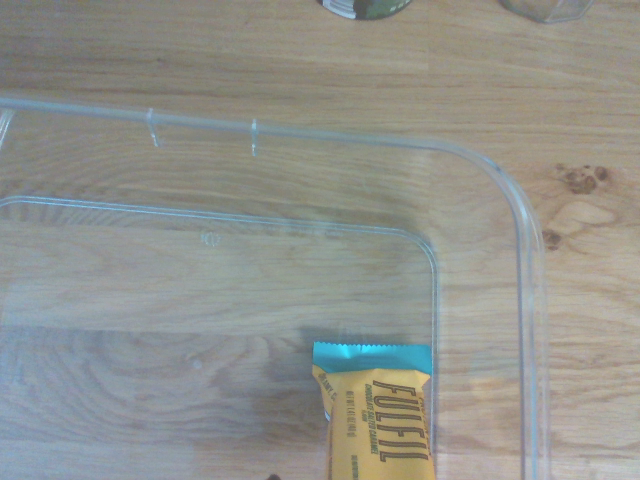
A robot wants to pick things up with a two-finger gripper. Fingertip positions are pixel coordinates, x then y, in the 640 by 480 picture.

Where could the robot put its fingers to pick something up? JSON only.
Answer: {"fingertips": [[454, 158], [530, 227]]}

